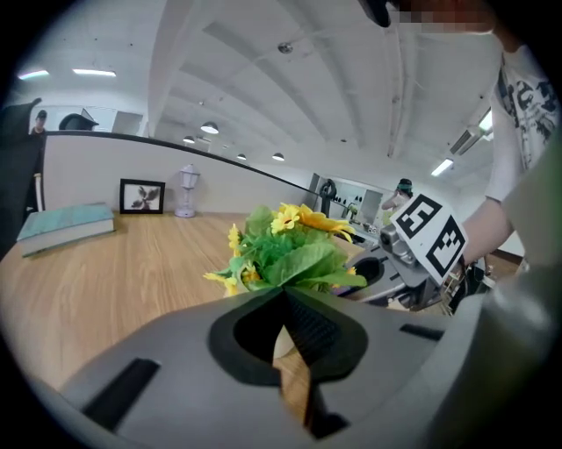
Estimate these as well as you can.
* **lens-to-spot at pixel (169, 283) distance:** 15.7 centimeters
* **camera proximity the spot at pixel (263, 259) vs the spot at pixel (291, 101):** The spot at pixel (263, 259)
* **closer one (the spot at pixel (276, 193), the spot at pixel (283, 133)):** The spot at pixel (276, 193)
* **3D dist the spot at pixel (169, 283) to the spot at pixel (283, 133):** 604.4 centimeters
